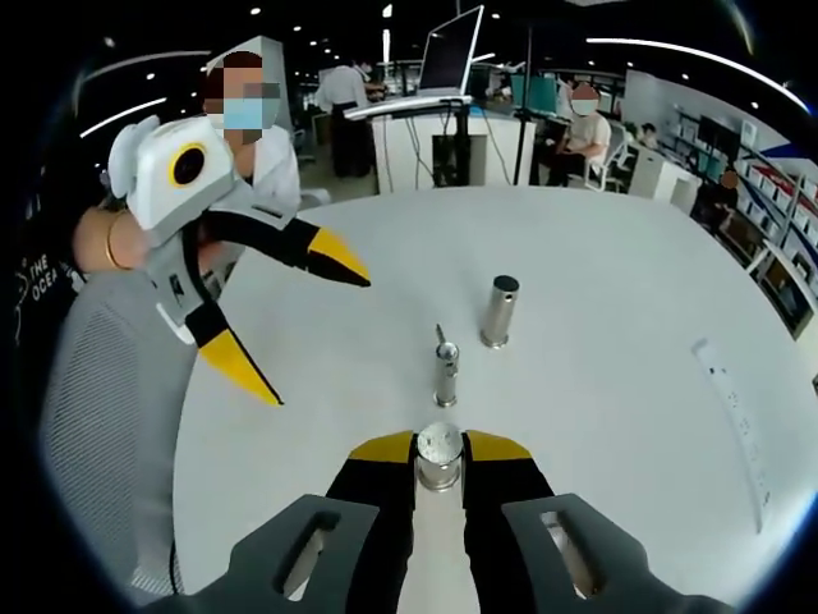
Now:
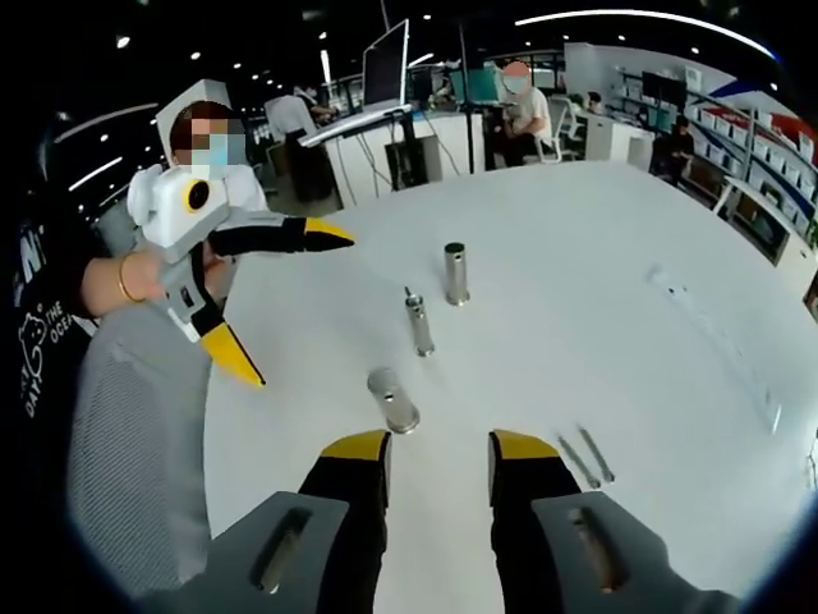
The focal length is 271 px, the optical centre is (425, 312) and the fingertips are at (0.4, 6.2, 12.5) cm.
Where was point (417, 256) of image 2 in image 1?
[453, 275]
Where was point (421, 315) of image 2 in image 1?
[453, 373]
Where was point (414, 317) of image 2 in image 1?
[444, 373]
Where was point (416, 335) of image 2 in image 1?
[438, 384]
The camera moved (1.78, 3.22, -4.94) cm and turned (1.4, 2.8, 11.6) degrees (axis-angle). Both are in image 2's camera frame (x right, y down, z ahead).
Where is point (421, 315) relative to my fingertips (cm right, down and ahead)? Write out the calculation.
Same point in image 1: (453, 373)
Lens distortion: small
Without the rotation = (453, 373) rotated by (-1.4, -2.8, -11.6) degrees = (452, 374)
Parallax in y = 374 − 315 = 59 px
Pixels from centre = 374 − 312 = 62 px
Depth = (focal length × move down − pixels from centre × move ahead) / parallax = (271 × 3.22 − 62 × (-4.94)) / 59 = (872.62 − (-306.28)) / 59 = 1178.9 / 59 = 20.0 cm
Right of the camera = (x − centre x) × depth / focal length = (421 − 425) × 20.0 / 271 = -0.3 cm
Down from the camera = (y − centre y) × depth / focal length = (315 − 312) × 20.0 / 271 = 0.2 cm
Offset = (right, down, depth) − fingertips = (-0.3, 0.2, 20.0) − (0.4, 6.2, 12.5) = (-0.7, -6.0, 7.5) cm
Between the fingers? no
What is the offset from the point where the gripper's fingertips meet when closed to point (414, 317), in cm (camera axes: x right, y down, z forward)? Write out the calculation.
Same point in image 1: (444, 373)
Lens distortion: small
Without the rotation = (444, 373) rotated by (-1.4, -2.8, -11.6) degrees = (443, 376)
Parallax in y = 376 − 317 = 59 px
Pixels from centre = 376 − 312 = 64 px
Depth = (focal length × move down − pixels from centre × move ahead) / parallax = (271 × 3.22 − 64 × (-4.94)) / 59 = (872.62 − (-316.16)) / 59 = 1188.78 / 59 = 20.1 cm
Right of the camera = (x − centre x) × depth / focal length = (414 − 425) × 20.1 / 271 = -0.8 cm
Down from the camera = (y − centre y) × depth / focal length = (317 − 312) × 20.1 / 271 = 0.4 cm
Offset = (right, down, depth) − fingertips = (-0.8, 0.4, 20.1) − (0.4, 6.2, 12.5) = (-1.2, -5.8, 7.6) cm
Between the fingers? no
